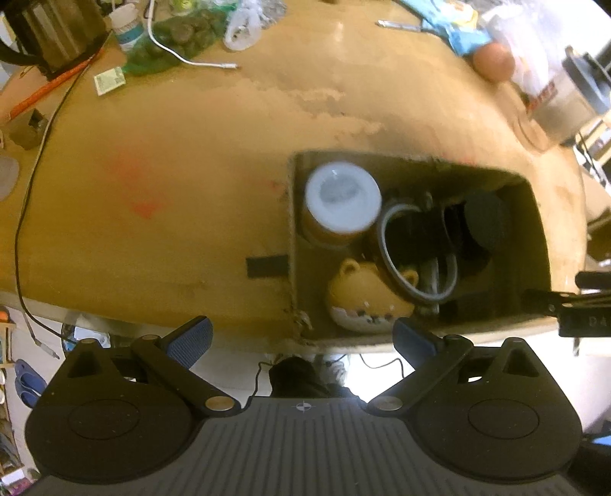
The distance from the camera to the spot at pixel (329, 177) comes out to 20.4 cm.
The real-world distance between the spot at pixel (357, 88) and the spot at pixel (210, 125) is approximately 18.7 cm.
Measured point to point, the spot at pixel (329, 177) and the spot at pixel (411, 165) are 7.4 cm apart.
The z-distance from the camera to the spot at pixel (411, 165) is 21.6 cm.
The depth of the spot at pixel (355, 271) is 20.2 cm.
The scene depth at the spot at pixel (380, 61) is 33.1 cm.
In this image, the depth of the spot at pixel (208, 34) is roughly 28.7 cm.
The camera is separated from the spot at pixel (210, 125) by 28.2 cm.
